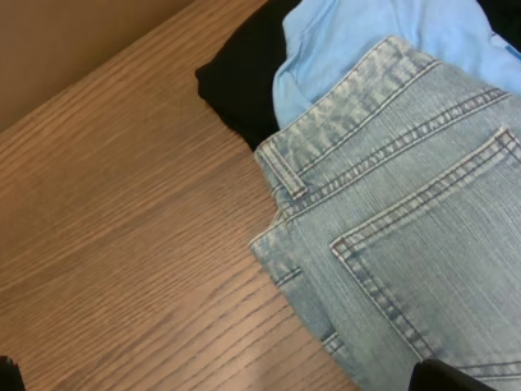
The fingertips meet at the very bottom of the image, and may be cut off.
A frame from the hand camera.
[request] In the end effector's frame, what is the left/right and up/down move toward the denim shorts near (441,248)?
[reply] 139 millimeters to the right, 46 millimeters down
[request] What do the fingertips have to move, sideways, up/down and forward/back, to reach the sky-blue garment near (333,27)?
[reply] 89 millimeters to the right, 80 millimeters up, 278 millimeters forward
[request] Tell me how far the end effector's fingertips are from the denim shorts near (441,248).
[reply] 214 millimeters
